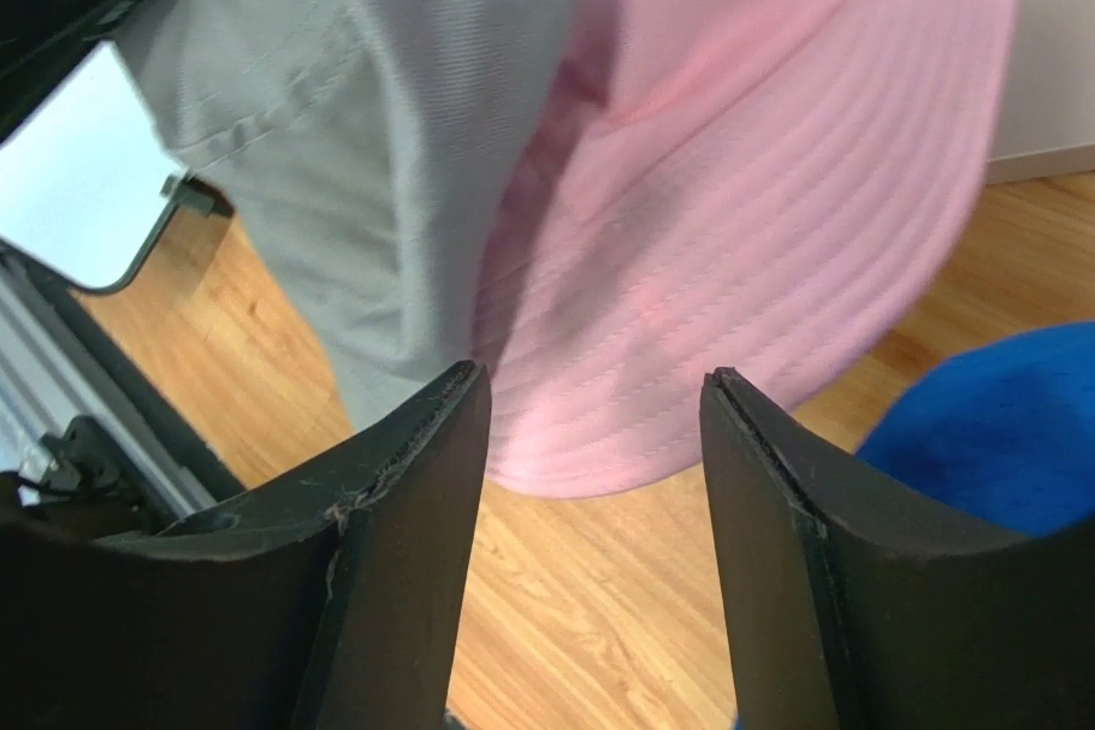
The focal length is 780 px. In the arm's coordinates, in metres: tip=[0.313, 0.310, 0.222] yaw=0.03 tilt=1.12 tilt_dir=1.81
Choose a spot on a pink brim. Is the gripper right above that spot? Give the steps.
Pink brim: at (763, 253)
Where the gripper would land: (670, 397)
Offset right in the picture ≈ 0.025 m
Offset up in the picture ≈ 0.033 m
Picture right, in the arm's axes = (cos(yaw), sin(yaw)) = (cos(0.03), sin(0.03)) = (1.000, 0.030)
Picture up, in the arm's axes = (-sin(yaw), cos(yaw)) = (-0.030, 1.000)
Move = offset right × picture right + offset up × picture up = 0.025 × (1.000, 0.030) + 0.033 × (-0.030, 1.000) = (0.024, 0.034) m
New position = tip + move = (0.313, 0.310) + (0.024, 0.034) = (0.337, 0.344) m
Distance to move = √(0.024² + 0.034²) = 0.042 m
Lined up (within 0.02 m)? 0.042 ≥ 0.02, so no
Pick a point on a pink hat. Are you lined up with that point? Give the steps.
Pink hat: at (741, 193)
Where the gripper would land: (670, 397)
Offset right in the picture ≈ 0.021 m
Offset up in the picture ≈ 0.047 m
Picture right, in the arm's axes = (cos(yaw), sin(yaw)) = (cos(0.03), sin(0.03)) = (1.000, 0.030)
Picture up, in the arm's axes = (-sin(yaw), cos(yaw)) = (-0.030, 1.000)
Move = offset right × picture right + offset up × picture up = 0.021 × (1.000, 0.030) + 0.047 × (-0.030, 1.000) = (0.020, 0.048) m
New position = tip + move = (0.313, 0.310) + (0.020, 0.048) = (0.333, 0.358) m
Distance to move = √(0.020² + 0.048²) = 0.052 m
Lined up (within 0.02 m)? 0.052 ≥ 0.02, so no
